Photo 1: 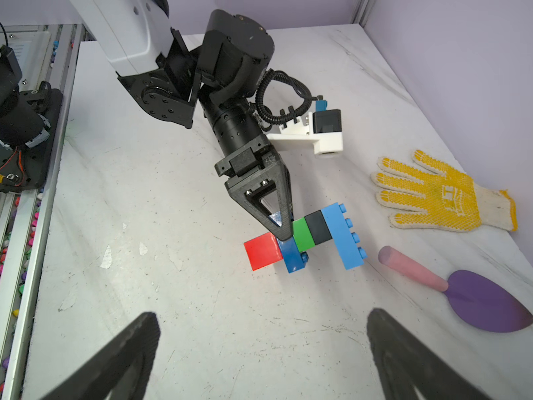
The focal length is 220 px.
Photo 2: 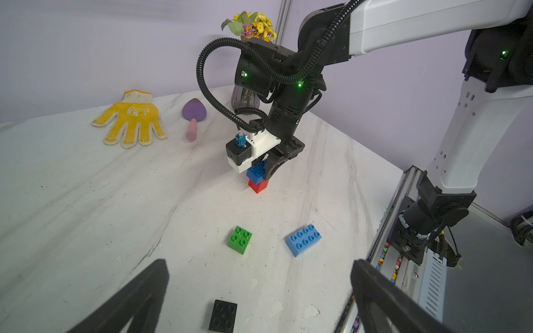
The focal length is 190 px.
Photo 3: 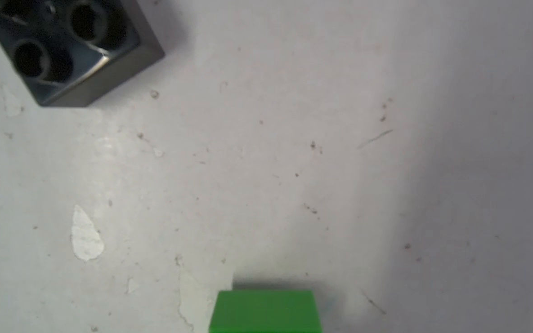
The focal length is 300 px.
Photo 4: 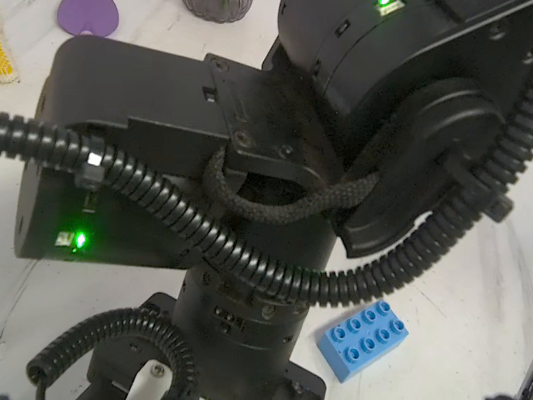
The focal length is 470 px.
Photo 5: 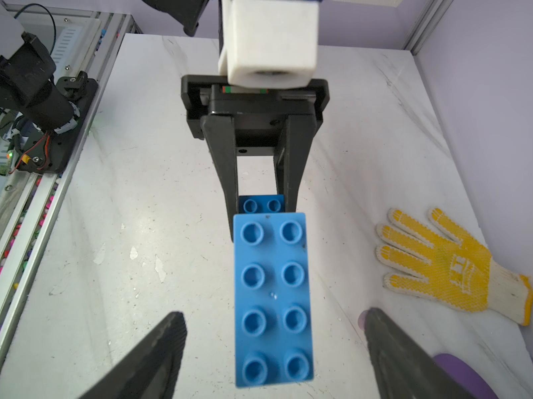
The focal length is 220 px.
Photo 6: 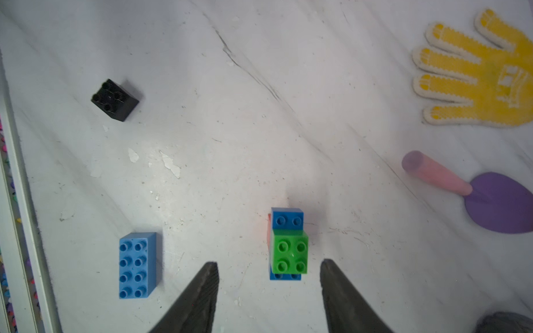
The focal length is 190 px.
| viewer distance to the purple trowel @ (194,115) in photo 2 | 57.3 cm |
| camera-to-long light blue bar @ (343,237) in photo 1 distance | 22.8 cm |
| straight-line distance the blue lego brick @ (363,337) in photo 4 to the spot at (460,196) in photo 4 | 25.6 cm |
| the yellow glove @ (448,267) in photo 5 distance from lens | 35.2 cm |
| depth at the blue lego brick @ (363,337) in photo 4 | 36.7 cm |
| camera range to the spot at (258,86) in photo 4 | 17.3 cm |
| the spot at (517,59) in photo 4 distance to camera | 14.0 cm |
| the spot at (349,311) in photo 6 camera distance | 6.6 cm |
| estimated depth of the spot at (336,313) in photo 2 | 29.9 cm |
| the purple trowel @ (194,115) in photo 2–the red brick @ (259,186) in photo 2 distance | 31.2 cm |
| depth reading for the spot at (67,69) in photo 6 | 23.8 cm |
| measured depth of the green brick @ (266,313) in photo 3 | 8.7 cm |
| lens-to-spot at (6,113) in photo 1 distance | 30.4 cm |
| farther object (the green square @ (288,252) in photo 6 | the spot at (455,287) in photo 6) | the spot at (455,287) in photo 6 |
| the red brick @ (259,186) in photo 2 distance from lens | 41.9 cm |
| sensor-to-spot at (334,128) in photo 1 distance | 24.9 cm |
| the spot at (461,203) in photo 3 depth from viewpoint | 10.3 cm |
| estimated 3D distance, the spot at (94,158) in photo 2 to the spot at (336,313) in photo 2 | 53.6 cm |
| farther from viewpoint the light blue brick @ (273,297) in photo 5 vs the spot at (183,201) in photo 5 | the spot at (183,201) in photo 5 |
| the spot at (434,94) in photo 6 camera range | 25.7 cm |
